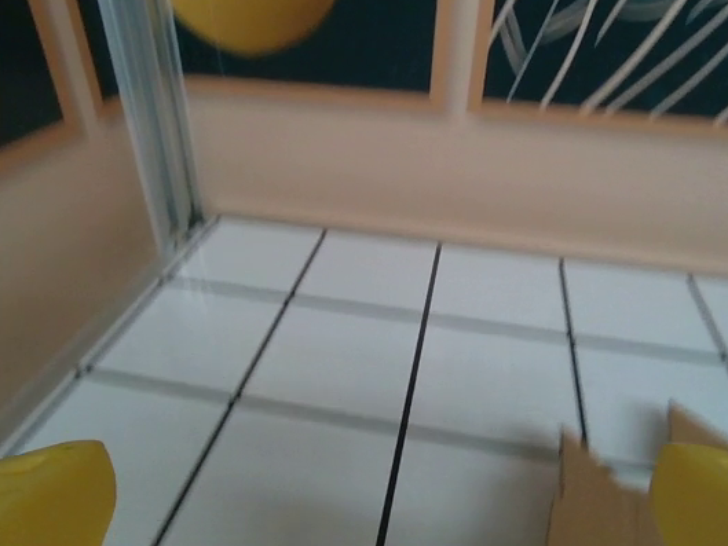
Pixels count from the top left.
(1) How much must you move, and which ways, to put your fingers on the cardboard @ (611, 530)? (in cm) Answer in a sentence.
Solution: The cardboard is 10.8 cm to the right, 14.6 cm down and 10.2 cm forward.
(2) How much must you move, and which ways, to put your fingers on the metal post? (in cm) Answer in a sentence.
Solution: The metal post is 19.6 cm to the left, 0.7 cm up and 40.0 cm forward.
